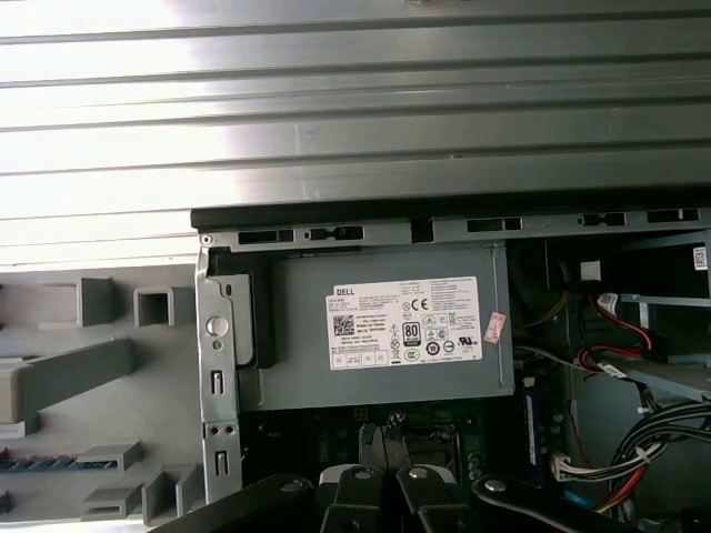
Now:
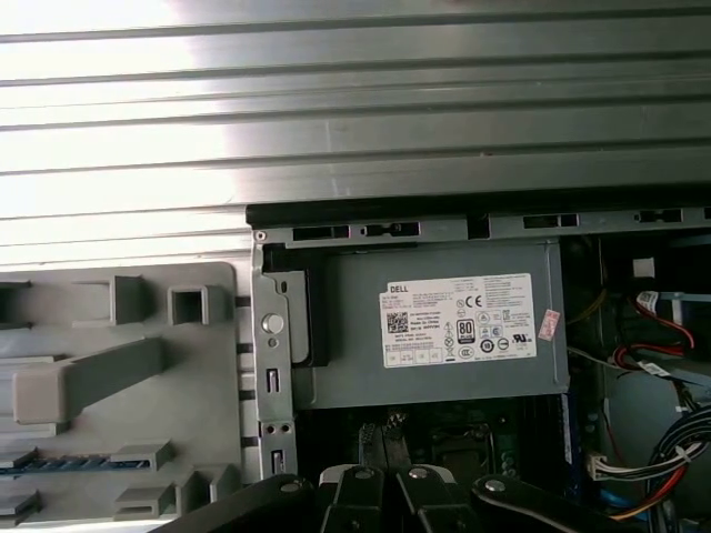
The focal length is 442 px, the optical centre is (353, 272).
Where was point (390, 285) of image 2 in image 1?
[336, 288]
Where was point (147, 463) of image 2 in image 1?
[114, 464]
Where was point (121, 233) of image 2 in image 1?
[91, 235]
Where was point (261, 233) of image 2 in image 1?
[207, 237]
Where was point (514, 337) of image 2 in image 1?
[460, 339]
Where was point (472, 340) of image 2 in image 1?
[418, 342]
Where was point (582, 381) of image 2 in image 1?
[549, 382]
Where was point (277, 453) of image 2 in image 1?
[221, 454]
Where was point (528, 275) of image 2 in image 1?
[474, 279]
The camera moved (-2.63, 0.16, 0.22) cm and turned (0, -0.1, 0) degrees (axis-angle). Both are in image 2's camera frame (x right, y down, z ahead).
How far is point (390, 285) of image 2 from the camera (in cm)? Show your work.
Match in image 1: (336, 288)
Lens distortion: small
Corrected for the turn = (336, 288) rotated by (0, 0.1, 0) degrees = (337, 288)
Parallax in x = 337 - 390 = -53 px
Pixels from centre = 337 - 353 = -16 px
Depth = (focal length × move right - pixels from centre × move ahead) / parallax = (442 × (-2.63) - (-16) × 0.22) / (-53) = (-1162.46 - (-3.52)) / (-53) = -1158.94 / (-53) = 21.9 cm
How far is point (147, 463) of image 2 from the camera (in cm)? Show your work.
Match in image 1: (114, 464)
Lens distortion: small
Corrected for the turn = (114, 464) rotated by (0, 0.1, 0) degrees = (115, 464)
Parallax in x = 115 - 147 = -32 px
Pixels from centre = 115 - 353 = -238 px
Depth = (focal length × move right - pixels from centre × move ahead) / parallax = (442 × (-2.63) - (-238) × 0.22) / (-32) = (-1162.46 - (-52.36)) / (-32) = -1110.1 / (-32) = 34.7 cm
